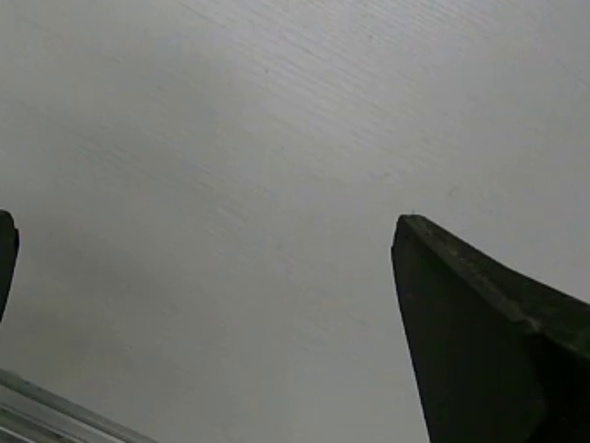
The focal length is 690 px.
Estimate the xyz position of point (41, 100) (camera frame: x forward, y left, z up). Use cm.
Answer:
(33.8, 13.1, 6.2)

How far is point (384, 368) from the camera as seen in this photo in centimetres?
40.5

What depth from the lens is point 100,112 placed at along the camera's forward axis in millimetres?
344

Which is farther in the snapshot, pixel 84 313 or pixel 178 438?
pixel 178 438

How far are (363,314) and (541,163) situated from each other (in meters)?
0.129

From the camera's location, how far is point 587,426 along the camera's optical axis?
0.243 ft

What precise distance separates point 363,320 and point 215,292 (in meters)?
0.085

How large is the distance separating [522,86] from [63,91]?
245 millimetres

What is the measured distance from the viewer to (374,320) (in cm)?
39.7

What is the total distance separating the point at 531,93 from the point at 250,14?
15.9 centimetres

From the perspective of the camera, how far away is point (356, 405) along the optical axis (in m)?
0.408

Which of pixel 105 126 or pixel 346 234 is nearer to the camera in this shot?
pixel 105 126

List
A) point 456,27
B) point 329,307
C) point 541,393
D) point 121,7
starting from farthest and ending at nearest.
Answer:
point 329,307
point 456,27
point 121,7
point 541,393

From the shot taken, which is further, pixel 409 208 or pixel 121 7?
pixel 409 208

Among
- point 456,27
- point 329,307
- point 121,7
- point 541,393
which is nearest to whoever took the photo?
point 541,393

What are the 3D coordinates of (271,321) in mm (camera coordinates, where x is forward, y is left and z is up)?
(387, 14, -55)

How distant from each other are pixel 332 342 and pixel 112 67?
0.635 feet

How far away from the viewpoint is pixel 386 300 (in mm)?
395

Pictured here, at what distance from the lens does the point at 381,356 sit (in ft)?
1.321

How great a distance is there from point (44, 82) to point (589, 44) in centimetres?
29.1

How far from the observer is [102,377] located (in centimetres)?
37.9

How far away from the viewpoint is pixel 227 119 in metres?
0.356

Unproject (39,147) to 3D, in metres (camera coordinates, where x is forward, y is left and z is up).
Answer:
(0.344, 0.133, 0.038)
